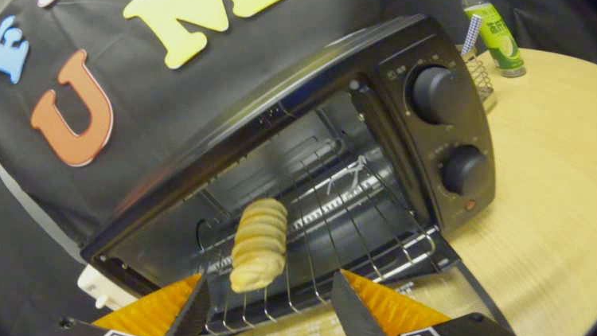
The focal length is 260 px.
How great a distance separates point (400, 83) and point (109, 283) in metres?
0.33

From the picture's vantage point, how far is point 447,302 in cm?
15.0

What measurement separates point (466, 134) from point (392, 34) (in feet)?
0.28

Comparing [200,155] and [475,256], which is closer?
[200,155]

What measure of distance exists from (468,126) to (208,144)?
0.519ft

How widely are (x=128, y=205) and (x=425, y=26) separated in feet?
0.70

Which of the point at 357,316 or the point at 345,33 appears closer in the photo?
the point at 357,316

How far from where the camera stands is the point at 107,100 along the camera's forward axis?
0.49 metres

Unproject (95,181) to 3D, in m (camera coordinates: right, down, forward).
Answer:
(-0.534, 0.031, 0.540)

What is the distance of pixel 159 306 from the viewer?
3.56 inches

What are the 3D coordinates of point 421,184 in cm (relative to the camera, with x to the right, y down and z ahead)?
(8.2, 1.1, 16.0)

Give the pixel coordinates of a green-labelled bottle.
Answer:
(494, 30)

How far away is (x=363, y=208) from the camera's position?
24.6cm

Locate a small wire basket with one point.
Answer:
(480, 82)

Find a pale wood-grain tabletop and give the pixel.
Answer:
(559, 205)

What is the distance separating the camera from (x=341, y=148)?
339 mm

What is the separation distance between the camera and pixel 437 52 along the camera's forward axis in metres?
0.12

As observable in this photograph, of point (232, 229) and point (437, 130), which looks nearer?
point (437, 130)

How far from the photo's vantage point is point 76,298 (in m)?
0.46

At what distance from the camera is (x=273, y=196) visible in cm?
33.9
